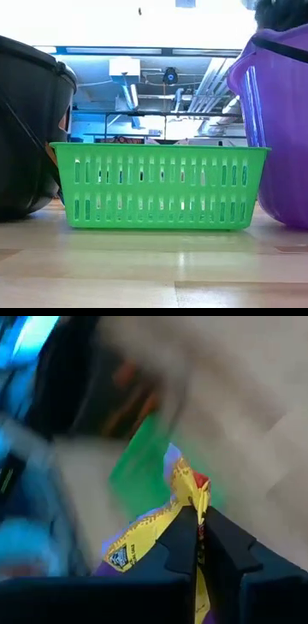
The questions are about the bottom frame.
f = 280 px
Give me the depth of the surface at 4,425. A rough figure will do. 65 centimetres
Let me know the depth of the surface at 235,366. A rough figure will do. 34 centimetres
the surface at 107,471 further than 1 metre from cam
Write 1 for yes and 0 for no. 0
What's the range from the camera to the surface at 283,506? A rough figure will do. 28 centimetres
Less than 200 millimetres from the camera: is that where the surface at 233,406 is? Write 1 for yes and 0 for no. 0
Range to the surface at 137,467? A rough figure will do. 42 centimetres
